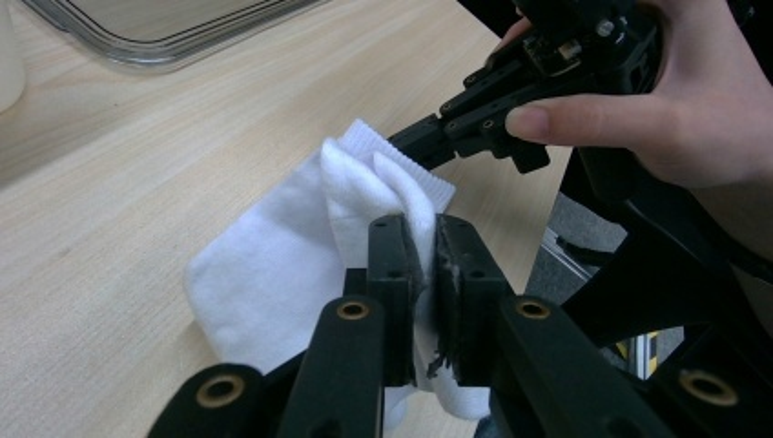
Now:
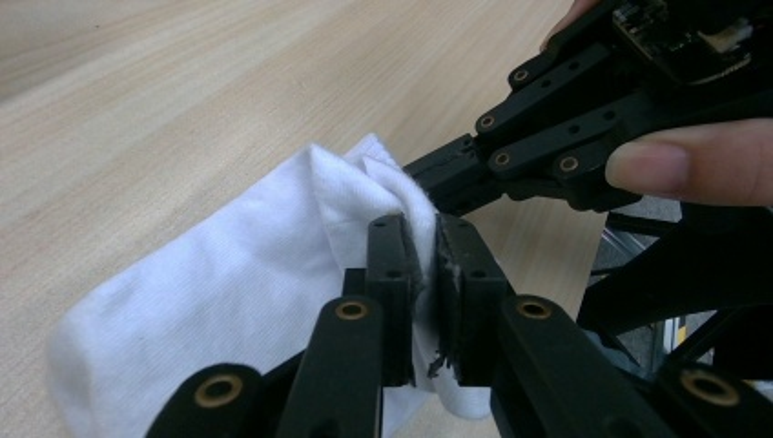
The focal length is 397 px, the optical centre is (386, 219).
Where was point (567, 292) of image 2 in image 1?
hidden
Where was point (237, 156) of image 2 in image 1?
[225, 203]
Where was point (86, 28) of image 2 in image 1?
[107, 106]
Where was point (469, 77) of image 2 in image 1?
hidden
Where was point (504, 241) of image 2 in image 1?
hidden
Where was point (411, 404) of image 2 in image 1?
hidden
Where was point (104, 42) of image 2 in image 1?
[121, 117]
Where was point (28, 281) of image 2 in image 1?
[61, 304]
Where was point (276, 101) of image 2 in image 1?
[257, 159]
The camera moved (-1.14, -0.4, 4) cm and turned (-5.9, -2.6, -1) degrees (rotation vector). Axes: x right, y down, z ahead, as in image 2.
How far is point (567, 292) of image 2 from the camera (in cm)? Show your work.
Match in image 1: hidden, so can't triangulate
Depth ≈ 20.0 cm
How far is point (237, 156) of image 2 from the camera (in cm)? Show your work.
Match in image 1: (225, 203)
Lens distortion: small
With the camera's turn undone = (225, 203) rotated by (5.9, 2.6, 1) degrees = (245, 160)
Disparity in x = 245 - 237 = 8 px, too small to triangulate
Depth ≈ 15.4 cm
